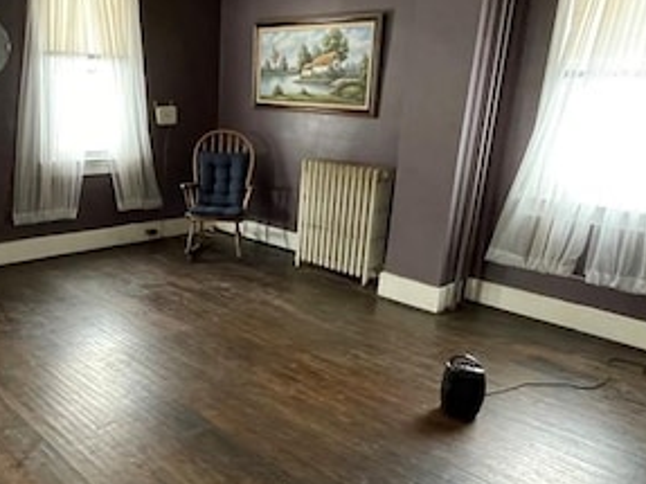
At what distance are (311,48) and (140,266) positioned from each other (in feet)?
7.47

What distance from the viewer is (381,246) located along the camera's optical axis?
15.4 feet

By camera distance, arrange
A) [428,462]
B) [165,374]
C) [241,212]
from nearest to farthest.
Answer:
1. [428,462]
2. [165,374]
3. [241,212]

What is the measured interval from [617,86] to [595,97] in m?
0.12

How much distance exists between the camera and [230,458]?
2.36 meters

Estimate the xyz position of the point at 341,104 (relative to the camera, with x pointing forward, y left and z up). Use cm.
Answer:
(493, -9, 108)

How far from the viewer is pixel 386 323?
3.98 meters

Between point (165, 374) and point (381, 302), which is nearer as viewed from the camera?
point (165, 374)

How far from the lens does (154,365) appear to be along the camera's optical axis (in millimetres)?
3061

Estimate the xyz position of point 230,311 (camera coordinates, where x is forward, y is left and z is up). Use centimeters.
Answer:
(393, 64, -48)

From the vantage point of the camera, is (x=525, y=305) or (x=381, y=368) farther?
(x=525, y=305)

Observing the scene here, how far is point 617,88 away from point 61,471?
3.50m

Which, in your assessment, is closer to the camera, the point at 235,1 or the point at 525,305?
the point at 525,305

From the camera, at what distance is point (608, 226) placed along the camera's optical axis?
383 centimetres

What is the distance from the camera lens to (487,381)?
3262 mm

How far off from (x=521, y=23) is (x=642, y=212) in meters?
1.37

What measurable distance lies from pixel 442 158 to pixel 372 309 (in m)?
1.09

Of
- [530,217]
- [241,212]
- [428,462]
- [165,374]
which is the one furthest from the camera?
[241,212]

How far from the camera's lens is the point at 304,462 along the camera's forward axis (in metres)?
2.39

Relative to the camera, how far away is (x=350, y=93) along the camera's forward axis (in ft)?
16.0

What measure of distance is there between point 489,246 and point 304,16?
2.40 m

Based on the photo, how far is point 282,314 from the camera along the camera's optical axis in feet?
13.0

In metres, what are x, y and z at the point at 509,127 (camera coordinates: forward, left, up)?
(4.22, -1.16, 0.73)
